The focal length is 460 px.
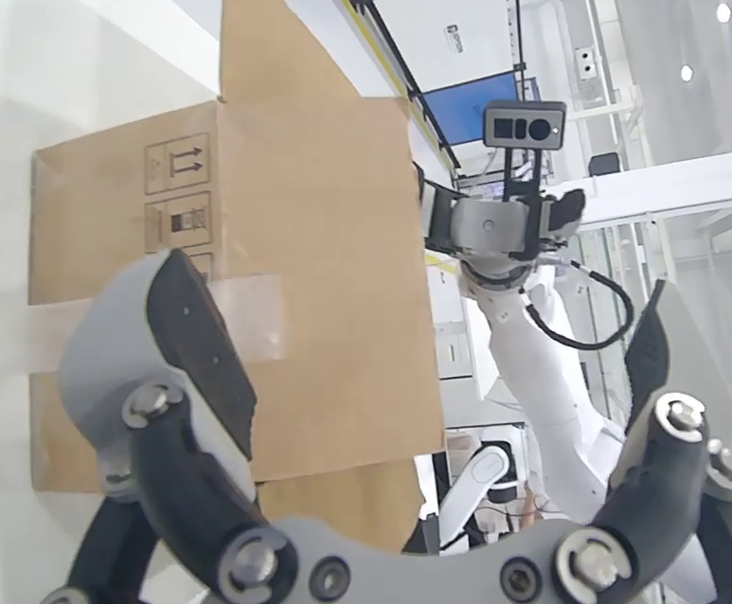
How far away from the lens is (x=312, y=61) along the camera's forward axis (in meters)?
0.394

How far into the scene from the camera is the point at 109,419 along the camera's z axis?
8.8 cm

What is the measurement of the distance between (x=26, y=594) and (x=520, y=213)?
0.410m

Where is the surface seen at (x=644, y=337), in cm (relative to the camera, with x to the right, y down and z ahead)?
(6.6, 0.9, 10.0)

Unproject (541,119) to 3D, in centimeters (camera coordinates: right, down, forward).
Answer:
(13.3, -14.0, 32.3)

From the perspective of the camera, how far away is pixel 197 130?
0.946ft

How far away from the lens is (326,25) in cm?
257.1

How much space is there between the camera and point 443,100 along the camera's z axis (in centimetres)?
428.4

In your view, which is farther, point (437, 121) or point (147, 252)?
point (437, 121)

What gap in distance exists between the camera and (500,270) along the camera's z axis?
35.6 cm

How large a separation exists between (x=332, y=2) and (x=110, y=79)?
112.06 inches

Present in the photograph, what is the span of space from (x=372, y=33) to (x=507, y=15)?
105.4 centimetres

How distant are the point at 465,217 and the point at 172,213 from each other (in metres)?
0.195

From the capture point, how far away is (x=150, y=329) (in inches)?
3.53

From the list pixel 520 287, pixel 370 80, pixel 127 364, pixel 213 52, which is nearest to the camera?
pixel 127 364

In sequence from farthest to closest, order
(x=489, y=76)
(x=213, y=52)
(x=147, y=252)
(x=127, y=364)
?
(x=489, y=76) > (x=213, y=52) > (x=147, y=252) > (x=127, y=364)

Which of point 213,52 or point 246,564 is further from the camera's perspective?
point 213,52

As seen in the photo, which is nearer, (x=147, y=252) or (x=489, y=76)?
(x=147, y=252)

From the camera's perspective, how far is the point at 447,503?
211.3 centimetres

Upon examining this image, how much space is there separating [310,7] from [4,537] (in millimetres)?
2756

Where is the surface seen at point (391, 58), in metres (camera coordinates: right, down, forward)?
(0.204, -2.090, 3.701)

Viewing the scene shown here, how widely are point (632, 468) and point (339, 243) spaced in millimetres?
224

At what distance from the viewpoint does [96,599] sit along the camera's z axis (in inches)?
2.93
